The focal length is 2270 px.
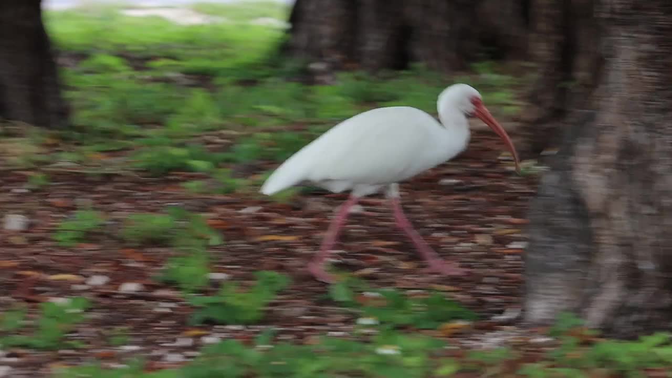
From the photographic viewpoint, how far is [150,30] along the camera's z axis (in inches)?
1070

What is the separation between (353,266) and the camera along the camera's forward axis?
12359mm

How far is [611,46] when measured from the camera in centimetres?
965

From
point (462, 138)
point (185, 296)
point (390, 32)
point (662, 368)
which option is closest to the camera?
point (662, 368)

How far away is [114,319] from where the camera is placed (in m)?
10.7

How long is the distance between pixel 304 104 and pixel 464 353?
9.27m

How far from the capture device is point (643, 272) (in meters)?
9.32

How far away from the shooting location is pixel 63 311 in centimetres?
1044

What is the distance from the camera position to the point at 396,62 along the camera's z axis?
20.8m

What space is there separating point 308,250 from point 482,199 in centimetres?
199

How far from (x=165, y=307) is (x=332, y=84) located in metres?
9.03

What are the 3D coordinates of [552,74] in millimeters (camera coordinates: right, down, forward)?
(1418, -748, 14891)

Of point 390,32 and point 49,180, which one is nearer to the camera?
point 49,180

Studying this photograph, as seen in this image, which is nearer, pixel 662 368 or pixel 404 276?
pixel 662 368

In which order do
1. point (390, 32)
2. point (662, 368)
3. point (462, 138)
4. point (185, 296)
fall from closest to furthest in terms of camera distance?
point (662, 368), point (185, 296), point (462, 138), point (390, 32)

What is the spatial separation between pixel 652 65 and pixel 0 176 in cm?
634

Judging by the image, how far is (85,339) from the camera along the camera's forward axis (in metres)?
10.1

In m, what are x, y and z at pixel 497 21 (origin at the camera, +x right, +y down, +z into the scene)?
(1.52, -1.57, 21.41)

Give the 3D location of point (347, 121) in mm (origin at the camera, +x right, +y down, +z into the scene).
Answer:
(68, -389, 13008)

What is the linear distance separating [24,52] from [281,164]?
220 cm

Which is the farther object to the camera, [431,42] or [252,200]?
[431,42]

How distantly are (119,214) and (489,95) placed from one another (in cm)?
574

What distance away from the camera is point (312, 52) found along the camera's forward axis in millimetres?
20937
